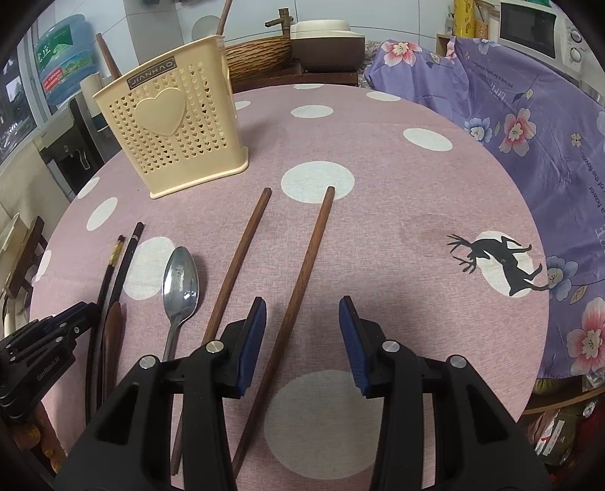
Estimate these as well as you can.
The brown wooden chopstick located at (298,295) and the spot at (460,202): which of them is farther from the lens? Answer in a sentence. Answer: In terms of distance to the camera, between the brown wooden chopstick located at (298,295) and the spot at (460,202) the larger belongs to the spot at (460,202).
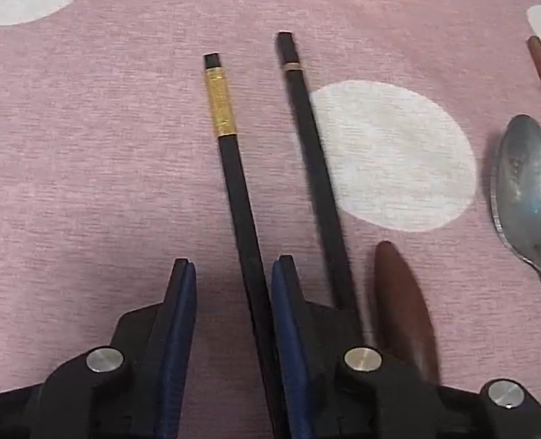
The spot at (359,347) and the spot at (24,260): which of them is farther from the lens? Answer in a sentence. Answer: In terms of distance to the camera, between the spot at (359,347) and the spot at (24,260) the larger belongs to the spot at (24,260).
